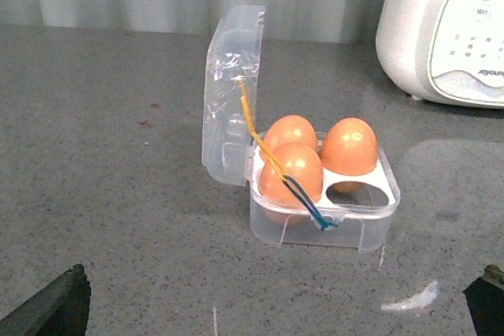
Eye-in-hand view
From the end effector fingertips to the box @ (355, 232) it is 22 cm.
